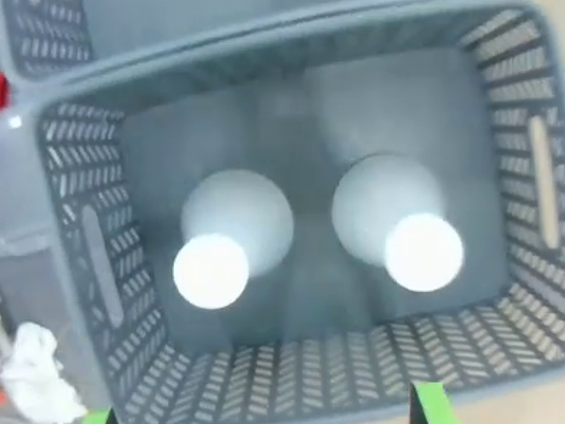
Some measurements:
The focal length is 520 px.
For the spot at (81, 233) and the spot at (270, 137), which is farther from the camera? the spot at (270, 137)
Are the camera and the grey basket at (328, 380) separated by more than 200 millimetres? yes
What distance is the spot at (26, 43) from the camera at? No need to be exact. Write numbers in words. two hundred eighty-five millimetres
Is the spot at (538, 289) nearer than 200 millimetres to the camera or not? no
